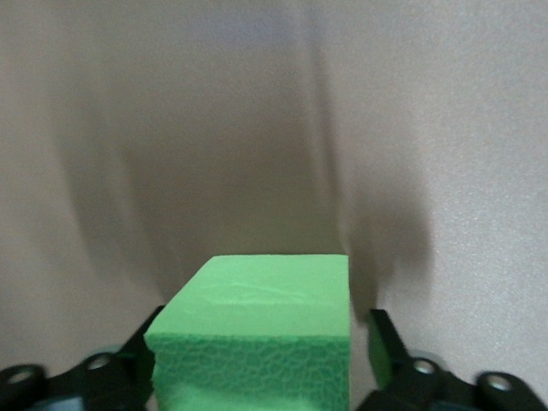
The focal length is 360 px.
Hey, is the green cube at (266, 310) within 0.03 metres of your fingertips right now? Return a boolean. false
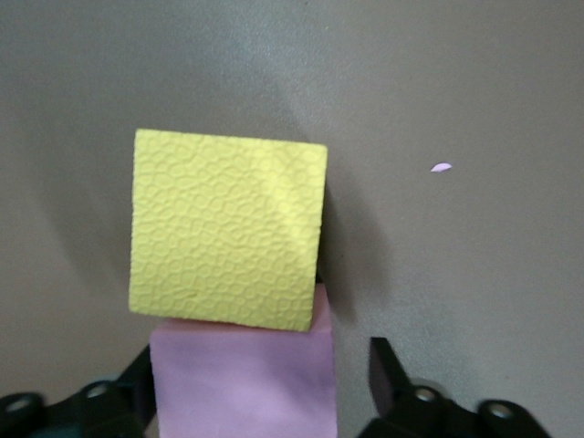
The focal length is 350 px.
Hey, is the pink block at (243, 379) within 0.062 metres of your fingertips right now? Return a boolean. true
